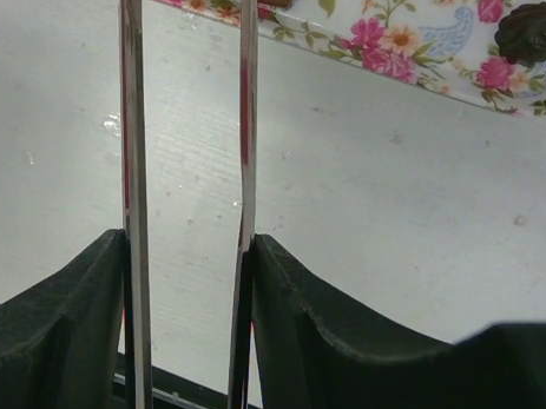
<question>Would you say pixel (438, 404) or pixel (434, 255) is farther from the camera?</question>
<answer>pixel (434, 255)</answer>
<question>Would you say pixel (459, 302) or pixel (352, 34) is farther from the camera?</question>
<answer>pixel (459, 302)</answer>
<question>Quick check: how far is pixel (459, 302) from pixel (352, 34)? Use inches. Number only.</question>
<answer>6.4</answer>
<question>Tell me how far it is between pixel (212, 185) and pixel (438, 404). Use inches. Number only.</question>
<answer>9.9</answer>
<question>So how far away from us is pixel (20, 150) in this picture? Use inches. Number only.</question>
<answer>11.3</answer>
